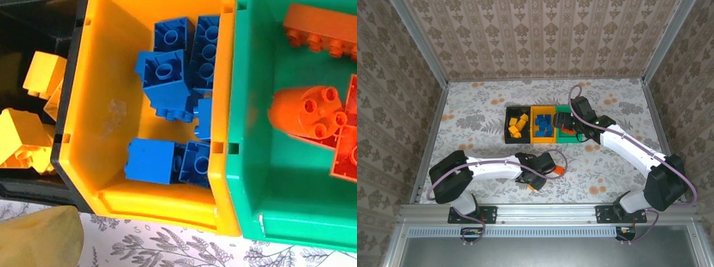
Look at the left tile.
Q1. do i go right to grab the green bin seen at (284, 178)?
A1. yes

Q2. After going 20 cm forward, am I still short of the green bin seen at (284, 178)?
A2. no

